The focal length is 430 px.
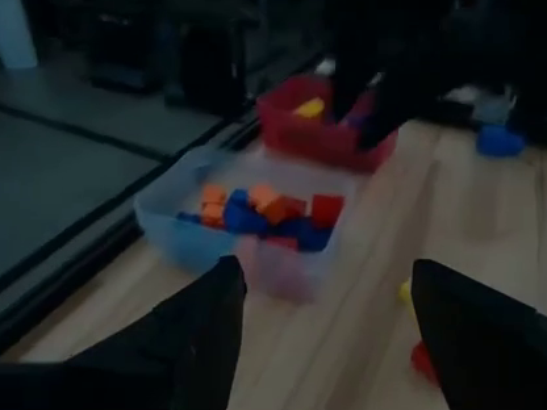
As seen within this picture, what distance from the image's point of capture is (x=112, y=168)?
2202 millimetres

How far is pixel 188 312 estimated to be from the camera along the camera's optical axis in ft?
0.245

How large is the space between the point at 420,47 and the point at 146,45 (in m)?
2.863

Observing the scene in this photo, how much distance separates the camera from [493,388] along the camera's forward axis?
0.070 meters

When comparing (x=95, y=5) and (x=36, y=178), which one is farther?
(x=95, y=5)

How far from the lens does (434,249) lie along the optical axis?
439mm

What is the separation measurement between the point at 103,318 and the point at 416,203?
35.8 cm

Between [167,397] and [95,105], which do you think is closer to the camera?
[167,397]

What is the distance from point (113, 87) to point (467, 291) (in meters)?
3.315

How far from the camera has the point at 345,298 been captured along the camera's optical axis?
388 mm

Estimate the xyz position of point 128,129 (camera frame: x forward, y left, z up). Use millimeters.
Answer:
(2561, 855, 446)

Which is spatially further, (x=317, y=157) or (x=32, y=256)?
(x=32, y=256)

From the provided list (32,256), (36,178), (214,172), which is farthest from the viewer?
(36,178)

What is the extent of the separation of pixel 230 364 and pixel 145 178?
2.136 meters

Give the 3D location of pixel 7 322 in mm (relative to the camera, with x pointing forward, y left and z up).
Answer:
(353, 215, -95)

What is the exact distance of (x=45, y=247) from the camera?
170.6 centimetres

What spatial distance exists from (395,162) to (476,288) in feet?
1.691

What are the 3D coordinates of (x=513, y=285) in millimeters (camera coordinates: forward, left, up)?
(396, -232, -78)

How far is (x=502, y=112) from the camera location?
25.51 inches

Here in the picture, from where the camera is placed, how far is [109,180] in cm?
210.9

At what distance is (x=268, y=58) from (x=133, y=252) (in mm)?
3104

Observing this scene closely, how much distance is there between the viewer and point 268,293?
15.38 inches

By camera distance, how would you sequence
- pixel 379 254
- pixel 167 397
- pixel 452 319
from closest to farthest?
pixel 167 397
pixel 452 319
pixel 379 254
